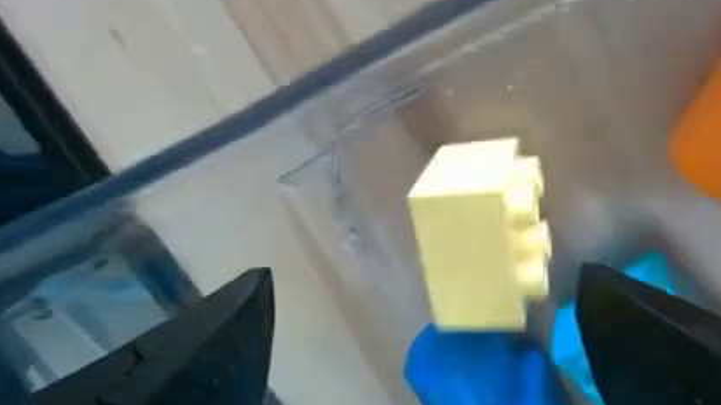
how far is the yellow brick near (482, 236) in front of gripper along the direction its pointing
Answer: 0.8 cm more.
